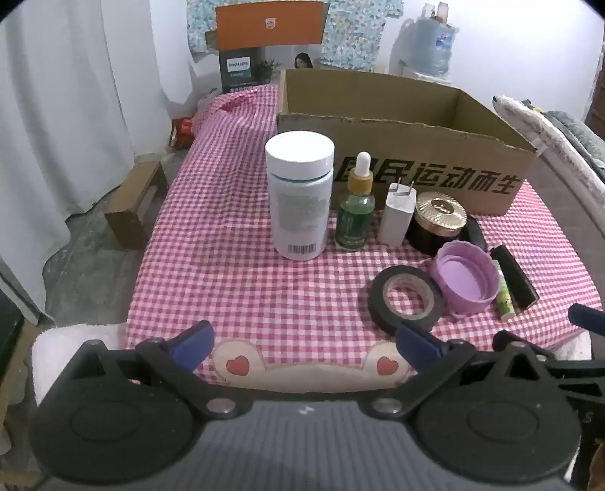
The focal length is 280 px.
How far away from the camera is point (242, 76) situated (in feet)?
3.350

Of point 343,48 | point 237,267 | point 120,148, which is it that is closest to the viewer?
point 237,267

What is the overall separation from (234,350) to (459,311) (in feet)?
0.599

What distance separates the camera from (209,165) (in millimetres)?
360

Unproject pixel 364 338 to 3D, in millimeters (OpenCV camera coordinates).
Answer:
(44, 62, 202)

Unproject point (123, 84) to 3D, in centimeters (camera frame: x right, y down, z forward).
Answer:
(-94.8, -89.2, 102.1)

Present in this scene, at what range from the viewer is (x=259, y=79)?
1051 mm

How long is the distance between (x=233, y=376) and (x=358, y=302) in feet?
0.372

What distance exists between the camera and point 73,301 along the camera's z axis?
0.708 metres

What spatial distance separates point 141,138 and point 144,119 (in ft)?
0.372

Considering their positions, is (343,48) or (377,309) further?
(343,48)

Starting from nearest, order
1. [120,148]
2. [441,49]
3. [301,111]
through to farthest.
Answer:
[301,111]
[120,148]
[441,49]

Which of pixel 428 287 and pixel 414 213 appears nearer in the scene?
pixel 428 287

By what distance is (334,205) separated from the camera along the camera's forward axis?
29.8 cm

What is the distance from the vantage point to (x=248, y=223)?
28.4 centimetres

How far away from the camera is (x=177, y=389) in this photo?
0.205ft

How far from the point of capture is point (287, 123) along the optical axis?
22.6 cm

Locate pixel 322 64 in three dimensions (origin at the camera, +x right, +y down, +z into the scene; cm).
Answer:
(10.8, -128.2, 155.9)

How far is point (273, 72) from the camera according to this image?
1036 mm

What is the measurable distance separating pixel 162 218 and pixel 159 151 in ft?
4.460

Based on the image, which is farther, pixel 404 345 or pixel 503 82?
pixel 503 82

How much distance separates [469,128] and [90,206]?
1422 millimetres

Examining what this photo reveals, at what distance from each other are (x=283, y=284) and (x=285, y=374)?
0.077 meters
